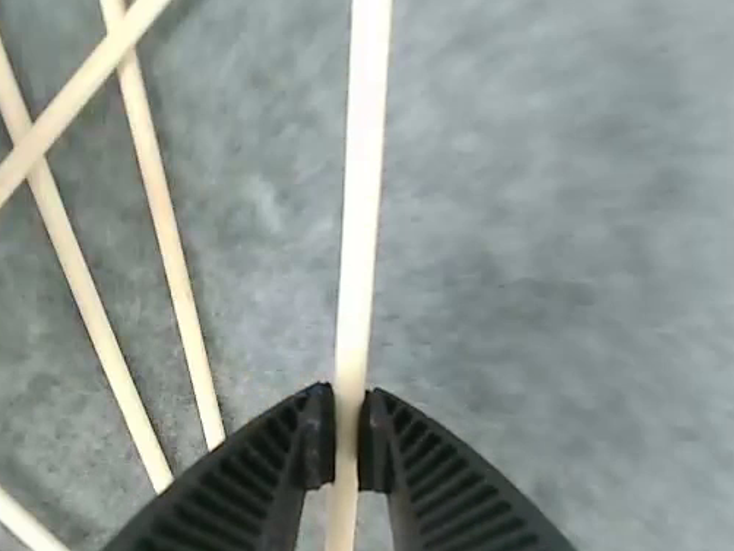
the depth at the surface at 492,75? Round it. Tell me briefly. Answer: The surface at 492,75 sits about 22cm away.
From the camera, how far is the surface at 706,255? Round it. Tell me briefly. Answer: It's roughly 24cm from the lens.
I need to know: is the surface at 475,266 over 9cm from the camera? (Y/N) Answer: Y
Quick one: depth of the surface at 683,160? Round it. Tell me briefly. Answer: It's about 24cm away.
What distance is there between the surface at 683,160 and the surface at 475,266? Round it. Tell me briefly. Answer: The distance is about 9cm.
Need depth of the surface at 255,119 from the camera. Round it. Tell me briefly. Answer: Its depth is about 20cm.
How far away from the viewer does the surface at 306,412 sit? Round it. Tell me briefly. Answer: Its depth is about 12cm.
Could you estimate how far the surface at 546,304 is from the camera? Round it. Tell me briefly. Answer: 23cm, roughly.
